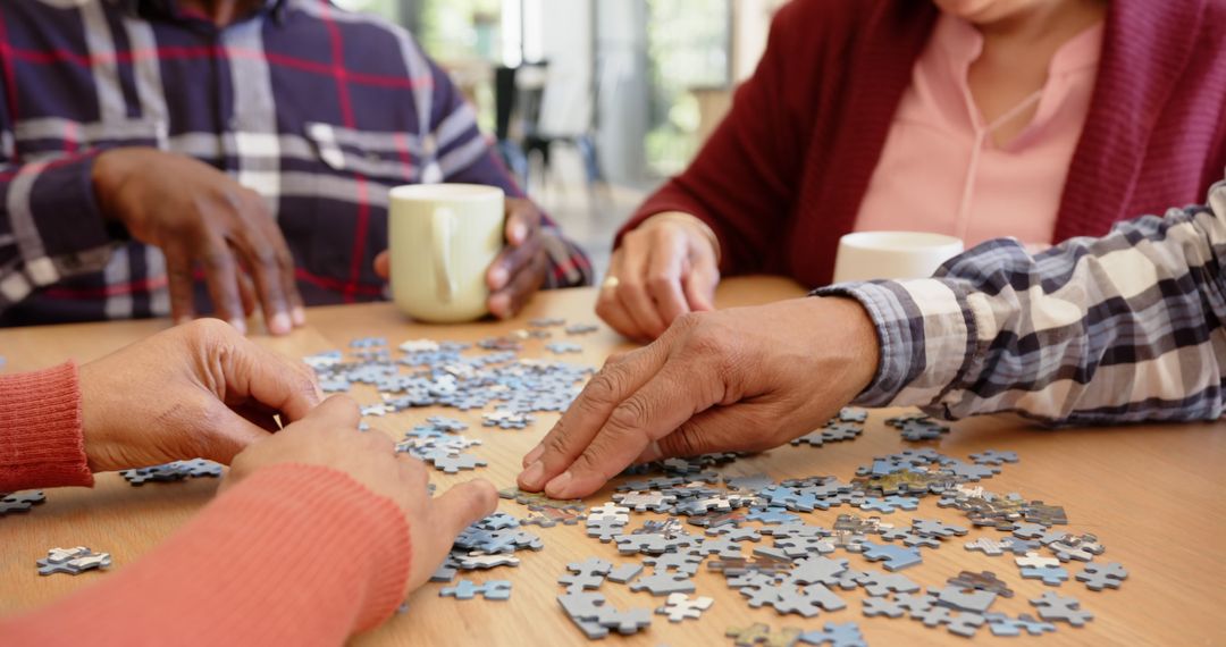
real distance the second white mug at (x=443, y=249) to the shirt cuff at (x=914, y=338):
42.9 centimeters.
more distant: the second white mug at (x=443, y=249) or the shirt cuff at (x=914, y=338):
The second white mug.
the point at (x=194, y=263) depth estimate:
127.8 centimeters.
